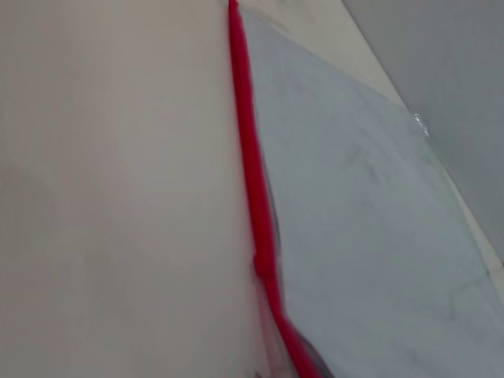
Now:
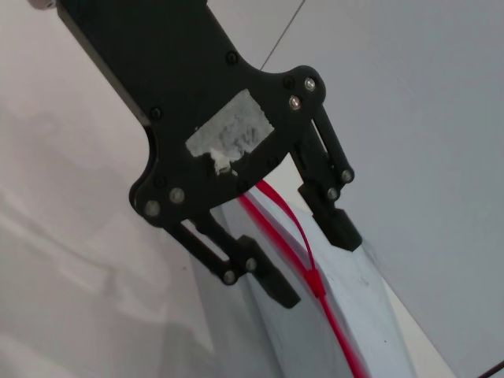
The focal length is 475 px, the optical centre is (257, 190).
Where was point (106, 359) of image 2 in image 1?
[201, 140]
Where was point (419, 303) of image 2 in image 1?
[471, 184]
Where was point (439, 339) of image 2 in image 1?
[486, 218]
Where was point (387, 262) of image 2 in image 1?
[445, 144]
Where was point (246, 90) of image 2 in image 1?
out of view
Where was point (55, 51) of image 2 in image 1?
out of view
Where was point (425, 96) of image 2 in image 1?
out of view
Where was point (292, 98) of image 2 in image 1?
out of view
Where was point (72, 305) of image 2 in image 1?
[170, 90]
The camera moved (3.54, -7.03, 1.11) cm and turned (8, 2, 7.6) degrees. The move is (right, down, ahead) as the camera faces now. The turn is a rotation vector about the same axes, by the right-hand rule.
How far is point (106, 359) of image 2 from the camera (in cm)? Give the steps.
Match in image 1: (201, 140)
Lens distortion: small
With the camera's turn undone = (201, 140) rotated by (-8, -2, -7.6) degrees = (183, 215)
Disparity in y = 215 - 359 = -144 px
Pixels from centre = 215 - 190 = 25 px
Depth = (focal length * move down - pixels from centre * move ahead) / disparity = (475 * (-7.03) - 25 * 1.11) / (-144) = (-3339.25 - 27.75) / (-144) = -3367 / (-144) = 23.4 cm
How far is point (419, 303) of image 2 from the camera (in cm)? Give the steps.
Match in image 1: (471, 184)
Lens distortion: small
With the camera's turn undone = (471, 184) rotated by (-8, -2, -7.6) degrees = (454, 223)
Disparity in y = 223 - 303 = -80 px
Pixels from centre = 223 - 190 = 33 px
Depth = (focal length * move down - pixels from centre * move ahead) / disparity = (475 * (-7.03) - 33 * 1.11) / (-80) = (-3339.25 - 36.63) / (-80) = -3375.88 / (-80) = 42.2 cm
